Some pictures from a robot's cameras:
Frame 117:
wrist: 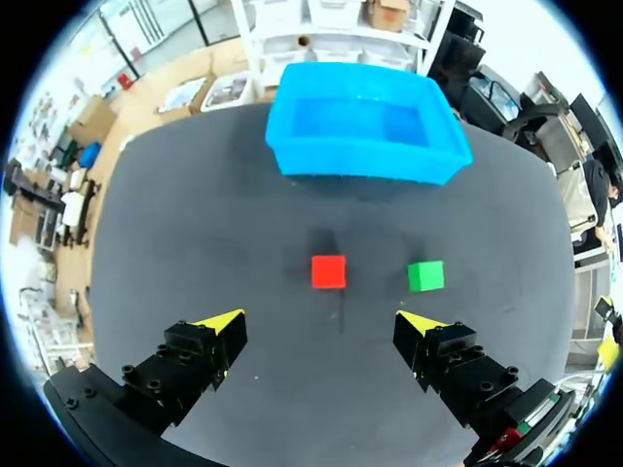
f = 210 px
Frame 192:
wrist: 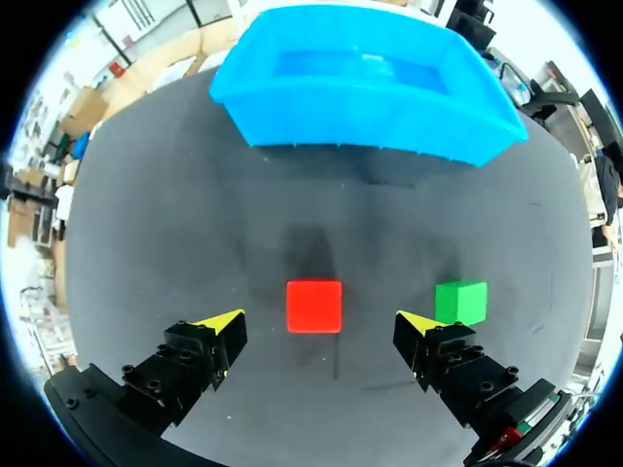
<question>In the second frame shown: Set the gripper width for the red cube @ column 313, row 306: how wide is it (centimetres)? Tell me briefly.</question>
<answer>The red cube @ column 313, row 306: about 3.0cm.</answer>
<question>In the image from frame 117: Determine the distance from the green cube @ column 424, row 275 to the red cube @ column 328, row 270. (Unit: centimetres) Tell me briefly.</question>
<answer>Somewhere around 10.0cm.</answer>
